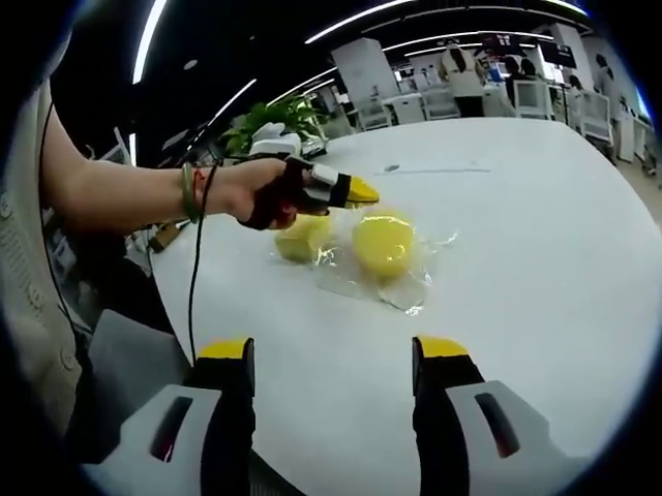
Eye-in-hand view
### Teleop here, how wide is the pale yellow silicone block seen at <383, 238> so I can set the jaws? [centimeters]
7.5 centimeters.

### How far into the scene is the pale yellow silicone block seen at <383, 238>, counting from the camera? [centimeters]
26.0 centimeters.

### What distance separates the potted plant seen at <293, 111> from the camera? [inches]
27.5 inches.

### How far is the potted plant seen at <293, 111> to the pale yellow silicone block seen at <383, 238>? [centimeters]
69.1 centimeters.

